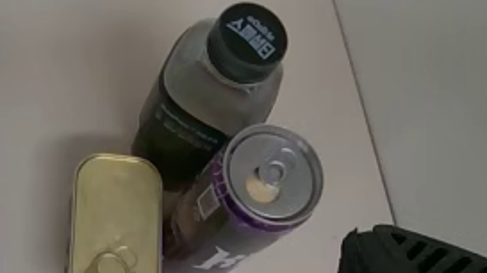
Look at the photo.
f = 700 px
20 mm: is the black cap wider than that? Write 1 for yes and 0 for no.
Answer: 1
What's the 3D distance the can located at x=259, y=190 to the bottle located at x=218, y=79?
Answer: 67 mm
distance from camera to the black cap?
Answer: 359 mm
